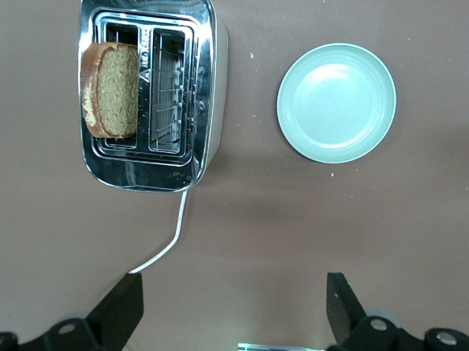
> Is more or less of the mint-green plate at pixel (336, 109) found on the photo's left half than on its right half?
less
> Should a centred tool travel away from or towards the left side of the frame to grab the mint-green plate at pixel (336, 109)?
away from
